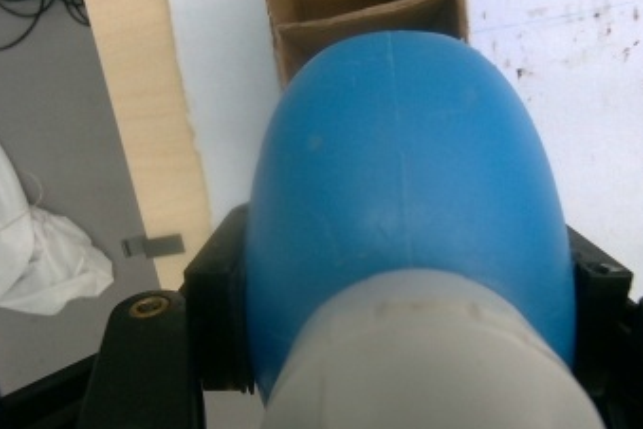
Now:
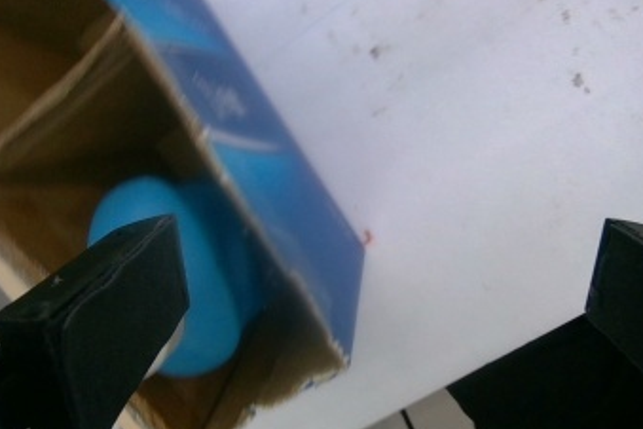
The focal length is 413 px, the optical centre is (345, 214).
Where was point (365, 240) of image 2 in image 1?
hidden
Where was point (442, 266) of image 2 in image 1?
hidden
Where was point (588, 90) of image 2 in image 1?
out of view
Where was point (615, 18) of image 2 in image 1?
out of view
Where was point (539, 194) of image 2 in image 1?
[585, 231]
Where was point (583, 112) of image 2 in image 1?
out of view
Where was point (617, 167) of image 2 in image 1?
out of view
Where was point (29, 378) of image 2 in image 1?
on the gripper
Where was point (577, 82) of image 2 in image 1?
out of view
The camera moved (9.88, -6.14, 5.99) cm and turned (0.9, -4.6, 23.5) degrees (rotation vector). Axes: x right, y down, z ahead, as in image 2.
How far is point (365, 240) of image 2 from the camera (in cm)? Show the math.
Match in image 1: hidden, so can't triangulate
Depth by eye ≈ 32.1 cm
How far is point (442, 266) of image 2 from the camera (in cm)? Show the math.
Match in image 1: hidden, so can't triangulate
Depth by eye ≈ 32.3 cm
